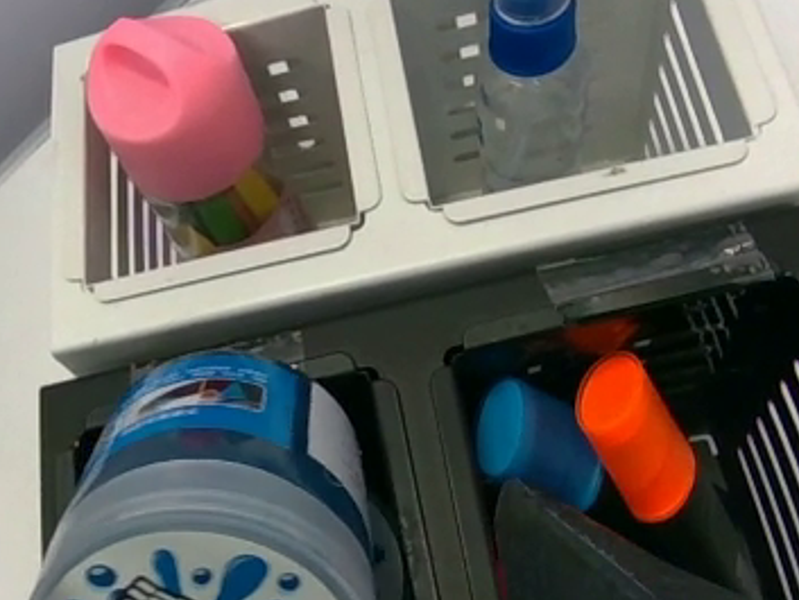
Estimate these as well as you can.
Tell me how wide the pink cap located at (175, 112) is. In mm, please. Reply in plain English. Approximately 39 mm.
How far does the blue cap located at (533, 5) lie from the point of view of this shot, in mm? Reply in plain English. Approximately 219 mm.
